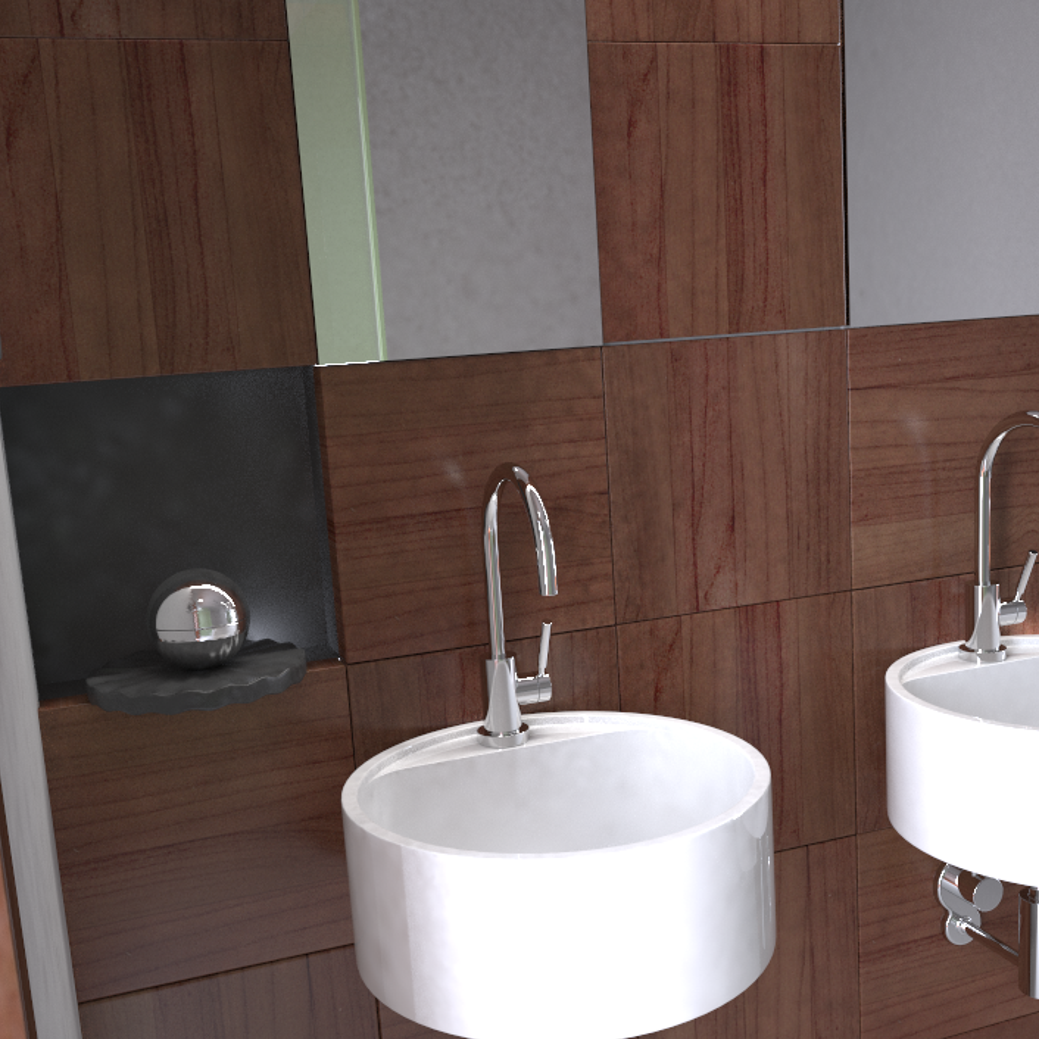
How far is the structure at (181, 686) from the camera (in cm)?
135.0
